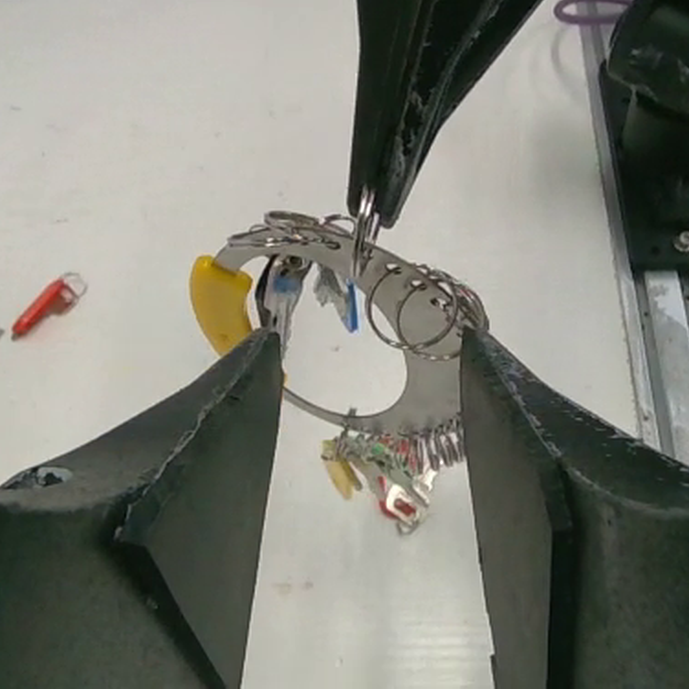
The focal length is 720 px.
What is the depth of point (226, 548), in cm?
9.4
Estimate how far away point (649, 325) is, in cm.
46.1
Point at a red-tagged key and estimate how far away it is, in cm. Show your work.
Location: (55, 299)
Endpoints: (18, 338), (79, 277)
Size in pixels = sqrt((79 - 18)^2 + (338 - 277)^2) = 86 px
Physical size ≈ 5.9 cm
Distance = focal length * physical size / size in pixels = 720 * 5.9 / 86 = 49.4 cm
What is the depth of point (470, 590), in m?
0.38
